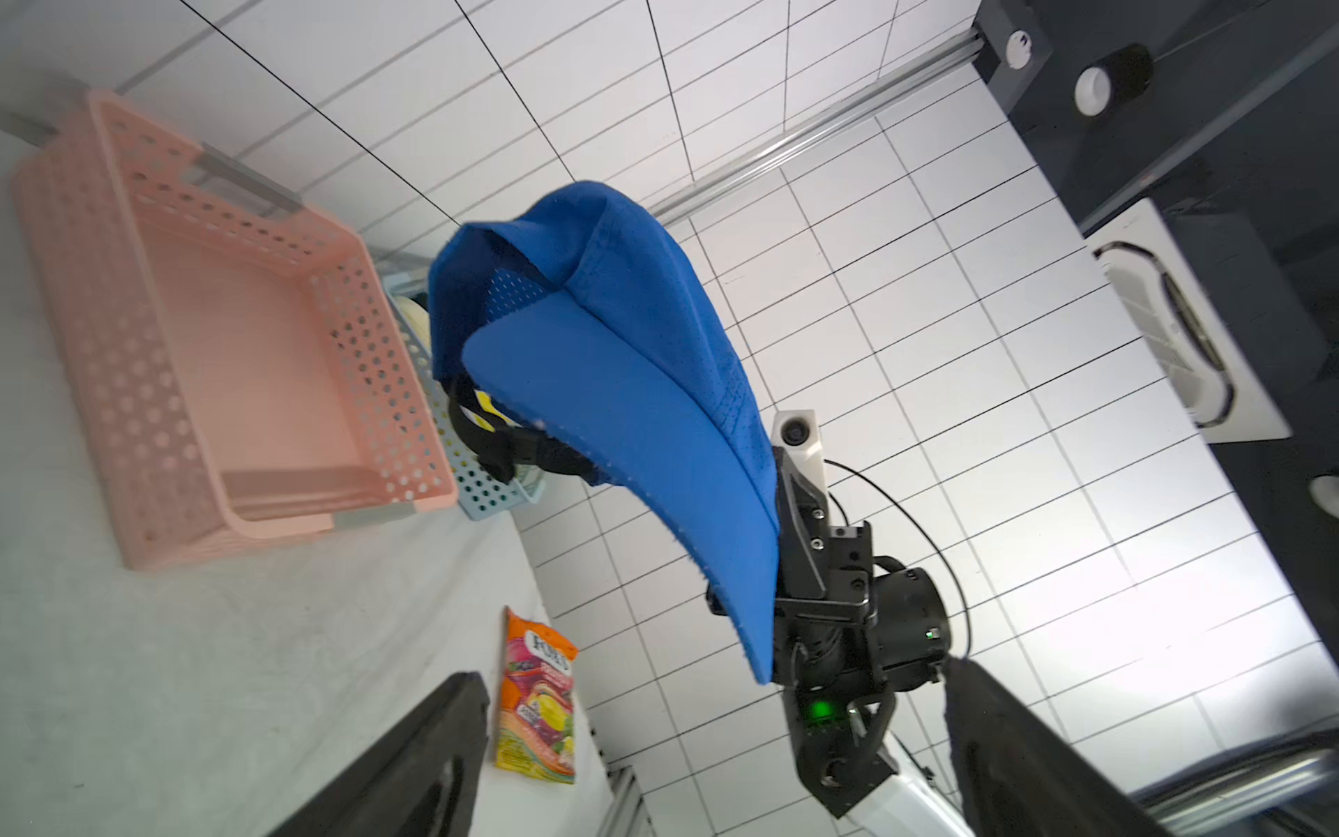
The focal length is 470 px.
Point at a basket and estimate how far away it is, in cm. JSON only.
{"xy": [217, 347], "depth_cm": 38.8}
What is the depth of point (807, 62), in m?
0.64
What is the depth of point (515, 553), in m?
0.69
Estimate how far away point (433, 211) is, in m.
0.59
